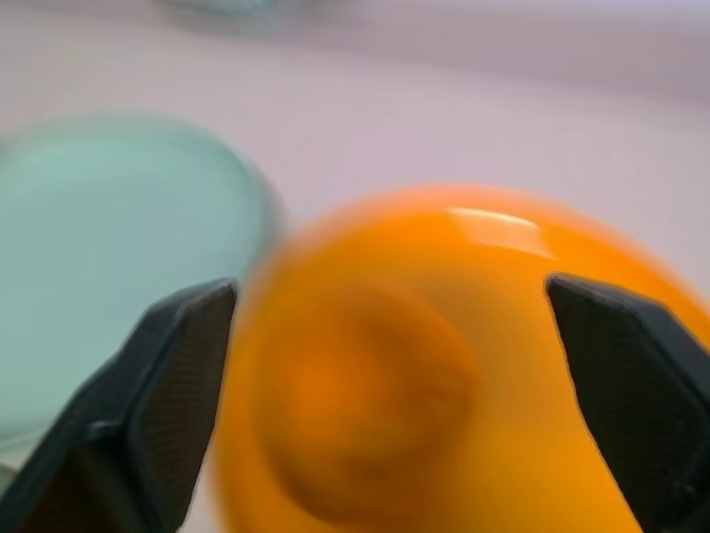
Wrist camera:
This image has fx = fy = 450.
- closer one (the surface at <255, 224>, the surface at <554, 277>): the surface at <554, 277>
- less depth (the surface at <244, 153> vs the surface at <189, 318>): the surface at <189, 318>
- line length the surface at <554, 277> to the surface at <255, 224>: 15.9cm
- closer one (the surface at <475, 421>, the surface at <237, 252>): the surface at <475, 421>
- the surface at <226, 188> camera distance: 24.5cm
